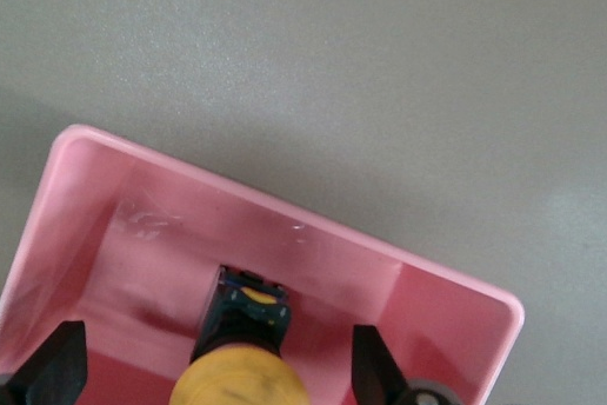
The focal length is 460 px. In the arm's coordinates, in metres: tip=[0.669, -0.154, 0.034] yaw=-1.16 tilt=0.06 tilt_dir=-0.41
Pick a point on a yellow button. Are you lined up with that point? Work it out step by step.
Yellow button: pixel (239, 398)
Where the gripper would land: (223, 336)
Offset right in the image: about 0.004 m
Offset up in the image: about 0.002 m
Image right, in the arm's axes = (cos(yaw), sin(yaw)) = (cos(-1.16), sin(-1.16)) = (0.399, -0.917)
Image up, in the arm's axes = (-sin(yaw), cos(yaw)) = (0.917, 0.399)
Move = offset right * image right + offset up * image up = 0.004 * (0.399, -0.917) + 0.002 * (0.917, 0.399) = (0.003, -0.003) m
Goal = tip + move = (0.669, -0.154) + (0.003, -0.003) = (0.672, -0.157) m
Length of the move = sqrt(0.003^2 + (-0.003)^2) = 0.004 m
Lined up (within 0.02 m)? 0.004 < 0.02, so yes
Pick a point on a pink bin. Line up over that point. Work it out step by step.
Pink bin: pixel (131, 227)
Where the gripper would land: (223, 336)
Offset right in the image: about -0.040 m
Offset up in the image: about 0.034 m
Image right, in the arm's axes = (cos(yaw), sin(yaw)) = (cos(-1.16), sin(-1.16)) = (0.399, -0.917)
Image up, in the arm's axes = (-sin(yaw), cos(yaw)) = (0.917, 0.399)
Move = offset right * image right + offset up * image up = -0.040 * (0.399, -0.917) + 0.034 * (0.917, 0.399) = (0.015, 0.050) m
Goal = tip + move = (0.669, -0.154) + (0.015, 0.050) = (0.684, -0.104) m
Length of the move = sqrt(0.015^2 + 0.050^2) = 0.052 m
Lined up before moving (within 0.02 m)? 0.052 >= 0.02, so no
